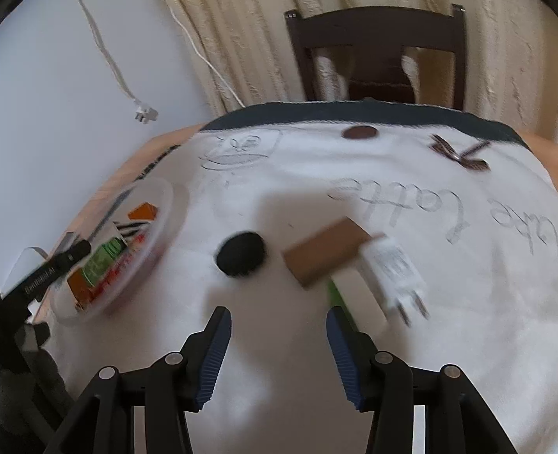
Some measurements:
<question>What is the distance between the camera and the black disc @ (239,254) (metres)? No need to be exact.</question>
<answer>0.18 metres</answer>
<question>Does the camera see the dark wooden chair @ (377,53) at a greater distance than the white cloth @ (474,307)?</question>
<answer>yes</answer>
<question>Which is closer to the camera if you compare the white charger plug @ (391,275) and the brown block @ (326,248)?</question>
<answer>the white charger plug</answer>
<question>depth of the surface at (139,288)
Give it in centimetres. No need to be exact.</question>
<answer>20 centimetres</answer>
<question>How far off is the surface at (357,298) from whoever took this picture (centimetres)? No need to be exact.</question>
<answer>12 centimetres</answer>
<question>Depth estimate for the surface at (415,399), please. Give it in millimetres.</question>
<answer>56 millimetres</answer>
